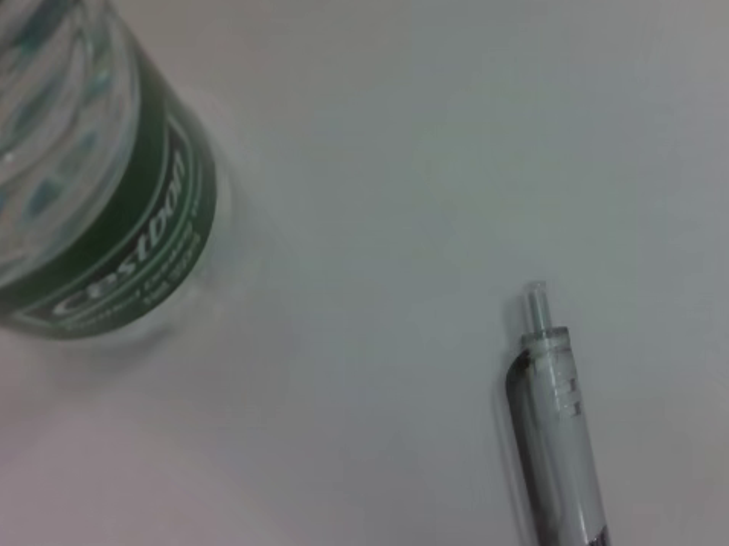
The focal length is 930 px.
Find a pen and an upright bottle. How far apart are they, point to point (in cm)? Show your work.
Pen: pixel (565, 464), depth ≈ 20.5 cm
Upright bottle: pixel (54, 173), depth ≈ 13.1 cm
Offset in the image plane ≈ 10.3 cm
Depth offset = 20.5 - 13.1 = 7.4 cm
Straight-line distance = sqrt(offset in the image plane^2 + depth offset^2) = sqrt(10.3^2 + 7.4^2) = 12.7 cm
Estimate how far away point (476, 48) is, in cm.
22.9
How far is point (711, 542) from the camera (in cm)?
20.4
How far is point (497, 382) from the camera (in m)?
0.213
